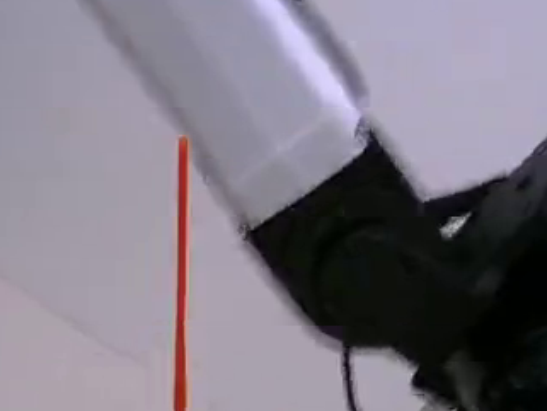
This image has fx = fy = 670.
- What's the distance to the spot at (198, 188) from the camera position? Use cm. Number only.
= 77.8
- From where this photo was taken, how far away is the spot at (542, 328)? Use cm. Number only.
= 23.3
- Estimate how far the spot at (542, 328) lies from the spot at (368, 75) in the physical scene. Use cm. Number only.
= 54.8
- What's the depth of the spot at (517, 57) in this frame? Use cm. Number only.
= 75.1
